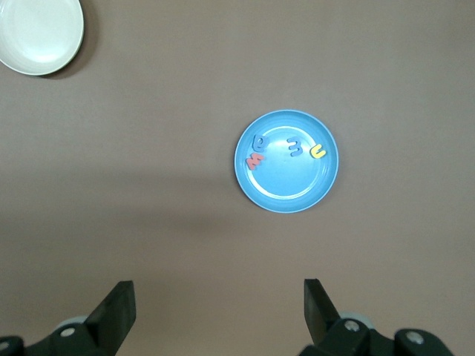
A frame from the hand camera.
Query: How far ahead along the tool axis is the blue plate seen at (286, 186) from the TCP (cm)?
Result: 40.9cm.
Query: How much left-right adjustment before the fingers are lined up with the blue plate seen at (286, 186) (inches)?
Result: My estimate is 4.2in right.
